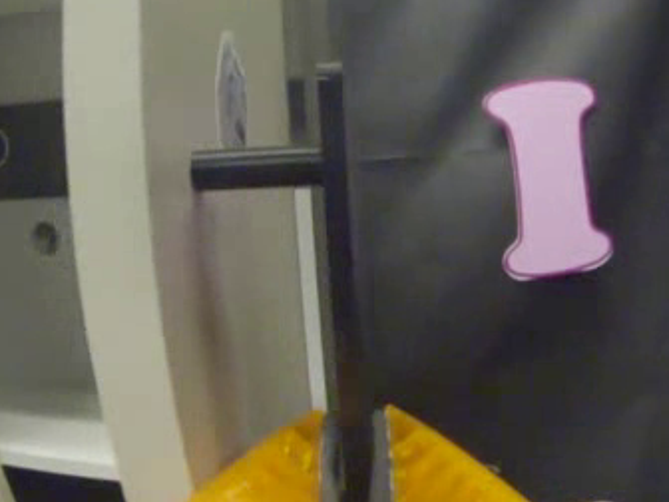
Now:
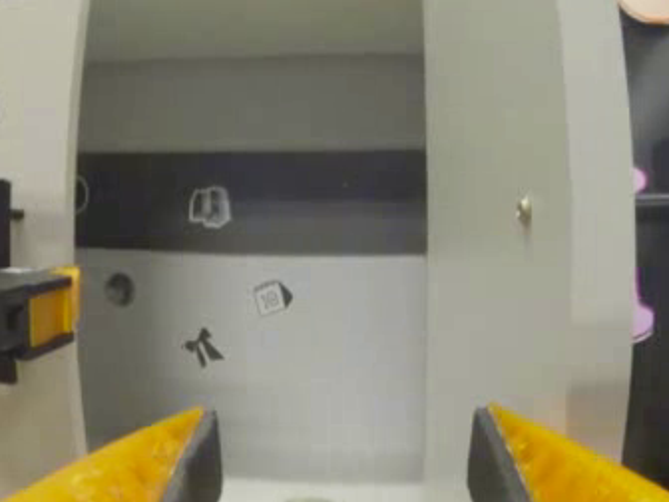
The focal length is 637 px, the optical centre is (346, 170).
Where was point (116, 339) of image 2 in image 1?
[45, 288]
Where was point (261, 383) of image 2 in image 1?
hidden
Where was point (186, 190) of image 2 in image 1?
hidden
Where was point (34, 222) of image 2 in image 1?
out of view
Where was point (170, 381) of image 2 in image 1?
hidden
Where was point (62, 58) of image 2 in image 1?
out of view
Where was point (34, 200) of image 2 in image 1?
out of view
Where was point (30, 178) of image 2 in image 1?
out of view
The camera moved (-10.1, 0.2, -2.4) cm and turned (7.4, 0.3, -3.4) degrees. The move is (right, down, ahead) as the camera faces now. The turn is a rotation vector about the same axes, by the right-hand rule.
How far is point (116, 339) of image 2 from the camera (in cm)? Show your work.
Match in image 1: (45, 288)
Lens distortion: too large to triangulate
Depth ≈ 67.0 cm
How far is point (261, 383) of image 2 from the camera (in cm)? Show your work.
Match in image 1: hidden, so can't triangulate
Depth ≈ 65.5 cm
